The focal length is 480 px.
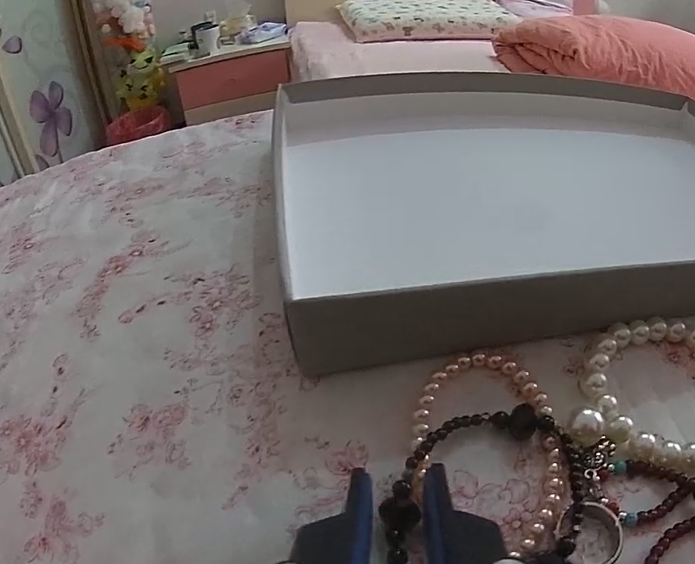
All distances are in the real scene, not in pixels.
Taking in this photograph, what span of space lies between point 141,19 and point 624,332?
2042mm

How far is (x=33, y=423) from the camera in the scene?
150 mm

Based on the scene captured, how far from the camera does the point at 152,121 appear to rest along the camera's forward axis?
170.2 cm

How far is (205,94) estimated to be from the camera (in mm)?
1729

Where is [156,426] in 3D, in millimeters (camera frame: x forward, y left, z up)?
(146, 65, -45)

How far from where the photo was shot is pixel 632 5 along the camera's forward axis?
1.995 meters

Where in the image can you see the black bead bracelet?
[463, 422]

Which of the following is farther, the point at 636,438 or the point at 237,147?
the point at 237,147

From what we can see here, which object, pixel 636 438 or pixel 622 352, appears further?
pixel 622 352

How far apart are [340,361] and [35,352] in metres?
0.139

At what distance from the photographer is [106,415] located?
0.495ft

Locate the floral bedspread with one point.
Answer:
(33, 356)

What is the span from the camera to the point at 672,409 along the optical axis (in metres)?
0.134

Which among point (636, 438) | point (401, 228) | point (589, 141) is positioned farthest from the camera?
point (589, 141)

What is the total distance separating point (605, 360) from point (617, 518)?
0.056 meters

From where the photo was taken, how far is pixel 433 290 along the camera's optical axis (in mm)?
134

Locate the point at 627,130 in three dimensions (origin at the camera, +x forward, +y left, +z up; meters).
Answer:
(0.303, -0.202, 0.123)

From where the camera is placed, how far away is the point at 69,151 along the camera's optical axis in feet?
5.100

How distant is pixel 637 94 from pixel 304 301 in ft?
1.077
